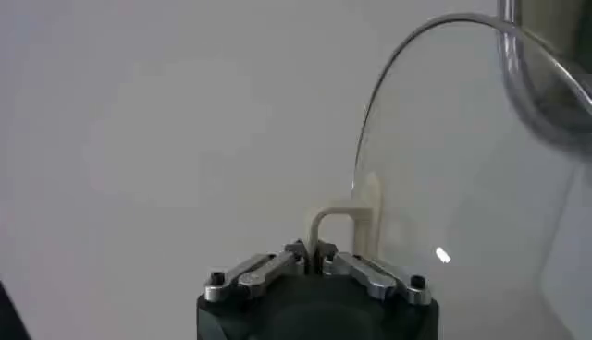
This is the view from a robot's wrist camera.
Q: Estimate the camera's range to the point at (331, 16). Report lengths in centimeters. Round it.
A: About 45 cm from the camera.
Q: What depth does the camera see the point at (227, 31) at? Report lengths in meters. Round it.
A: I'd estimate 0.49 m.
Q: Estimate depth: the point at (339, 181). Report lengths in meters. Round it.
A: Approximately 0.55 m.
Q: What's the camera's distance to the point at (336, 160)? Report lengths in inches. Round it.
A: The depth is 21 in.
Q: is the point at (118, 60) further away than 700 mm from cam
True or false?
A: False
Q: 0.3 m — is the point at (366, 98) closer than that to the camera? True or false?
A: False
